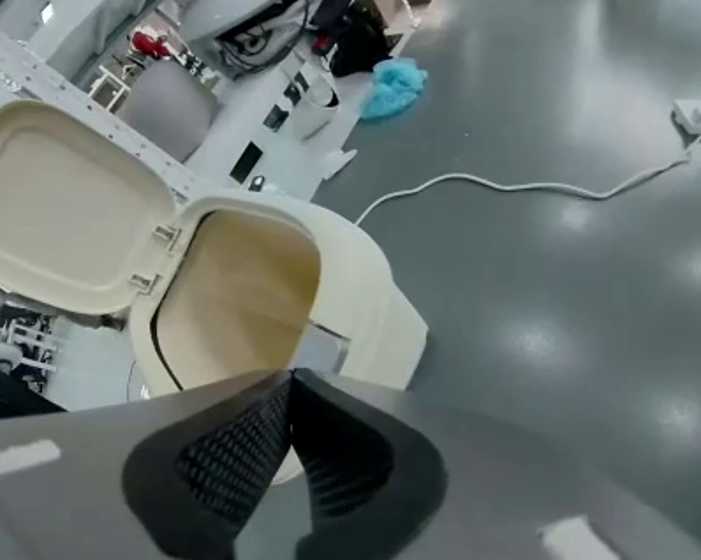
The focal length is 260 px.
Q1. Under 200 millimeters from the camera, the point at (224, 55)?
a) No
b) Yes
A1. a

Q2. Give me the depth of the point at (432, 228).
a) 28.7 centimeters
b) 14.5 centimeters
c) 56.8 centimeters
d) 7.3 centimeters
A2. c

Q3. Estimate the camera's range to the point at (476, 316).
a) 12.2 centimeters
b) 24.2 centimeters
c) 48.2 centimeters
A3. c

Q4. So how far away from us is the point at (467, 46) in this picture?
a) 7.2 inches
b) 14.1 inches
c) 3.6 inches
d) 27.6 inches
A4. d

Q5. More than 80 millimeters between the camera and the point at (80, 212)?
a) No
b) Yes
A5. b

